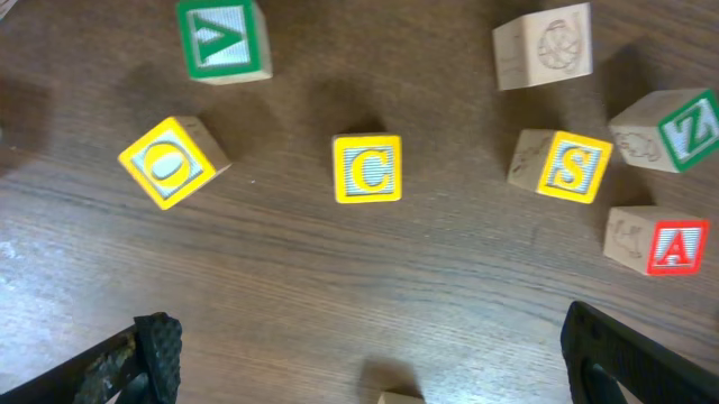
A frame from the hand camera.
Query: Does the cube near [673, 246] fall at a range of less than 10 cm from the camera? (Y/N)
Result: N.
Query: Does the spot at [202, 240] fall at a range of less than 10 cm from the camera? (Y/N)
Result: N.
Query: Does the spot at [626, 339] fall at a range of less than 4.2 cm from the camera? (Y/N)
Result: N.
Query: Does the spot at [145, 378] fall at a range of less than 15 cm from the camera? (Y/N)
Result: Y.
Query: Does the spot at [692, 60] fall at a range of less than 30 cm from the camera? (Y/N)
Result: Y.
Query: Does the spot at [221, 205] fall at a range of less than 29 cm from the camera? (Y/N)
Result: Y.
